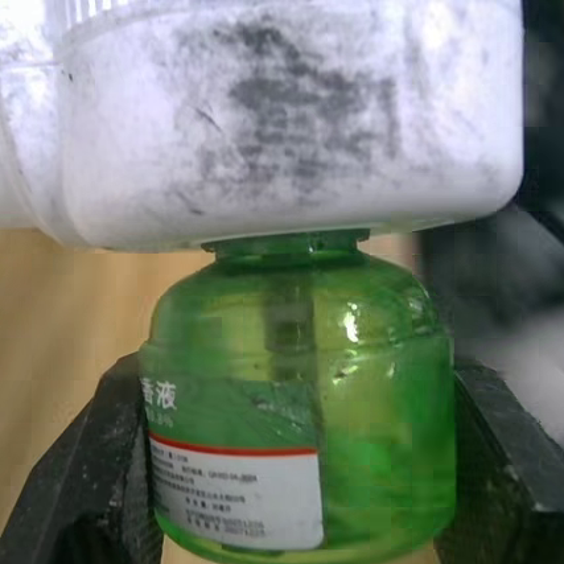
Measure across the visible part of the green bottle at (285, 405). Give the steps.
Physical size ≈ 4.1 cm
Edges: (145, 417), (454, 391)
Size in the image = √((454 − 145)² + (417 − 391)²) = 310 px
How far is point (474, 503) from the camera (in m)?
0.066
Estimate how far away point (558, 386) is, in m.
0.346
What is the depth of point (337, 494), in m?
0.060
